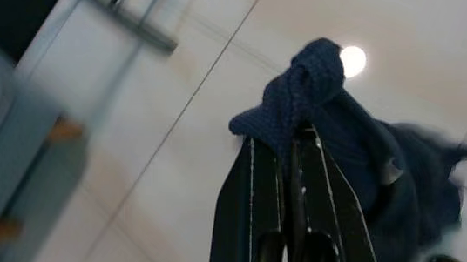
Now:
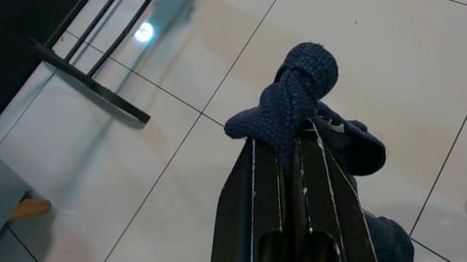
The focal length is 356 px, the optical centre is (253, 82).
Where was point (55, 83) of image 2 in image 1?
[83, 8]
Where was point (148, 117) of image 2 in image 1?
[175, 44]
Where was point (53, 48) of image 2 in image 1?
out of view
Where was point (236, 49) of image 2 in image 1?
out of view
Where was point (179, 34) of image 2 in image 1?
out of view
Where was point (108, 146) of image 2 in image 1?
[136, 73]
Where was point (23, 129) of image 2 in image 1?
[54, 54]
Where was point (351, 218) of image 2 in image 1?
on the gripper
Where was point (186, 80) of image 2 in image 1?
[213, 7]
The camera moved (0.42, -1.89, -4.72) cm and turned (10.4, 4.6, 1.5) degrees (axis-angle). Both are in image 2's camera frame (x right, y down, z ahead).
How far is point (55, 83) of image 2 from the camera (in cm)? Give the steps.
Same point in image 1: (83, 8)
Lens distortion: small
Without the rotation = (83, 8) rotated by (-10.4, -4.6, -1.5) degrees = (49, 77)
Parallax in x = 49 - 55 = -6 px, too small to triangulate
Depth ≈ 118.9 cm
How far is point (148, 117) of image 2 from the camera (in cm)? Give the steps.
Same point in image 1: (175, 44)
Lens distortion: small
Without the rotation = (175, 44) rotated by (-10.4, -4.6, -1.5) degrees = (144, 111)
Parallax in y = 111 - 117 = -6 px, too small to triangulate
Depth ≈ 101.5 cm
